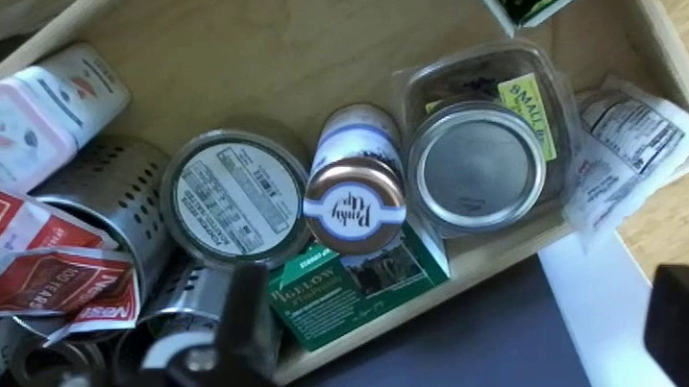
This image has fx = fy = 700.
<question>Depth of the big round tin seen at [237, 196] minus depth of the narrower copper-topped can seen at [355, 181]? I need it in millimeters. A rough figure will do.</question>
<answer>87 mm, approximately.</answer>
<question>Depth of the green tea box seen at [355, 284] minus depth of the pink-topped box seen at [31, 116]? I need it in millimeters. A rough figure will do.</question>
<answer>87 mm, approximately.</answer>
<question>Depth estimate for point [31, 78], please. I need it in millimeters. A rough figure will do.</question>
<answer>That's 456 mm.</answer>
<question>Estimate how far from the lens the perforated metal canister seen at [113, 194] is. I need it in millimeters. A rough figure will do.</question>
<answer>The perforated metal canister seen at [113, 194] sits about 494 mm away.</answer>
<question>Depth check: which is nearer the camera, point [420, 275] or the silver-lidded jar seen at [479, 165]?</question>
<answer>The silver-lidded jar seen at [479, 165] is nearer the lens.</answer>
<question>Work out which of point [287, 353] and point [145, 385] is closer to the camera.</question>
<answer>The closer one is point [145, 385].</answer>
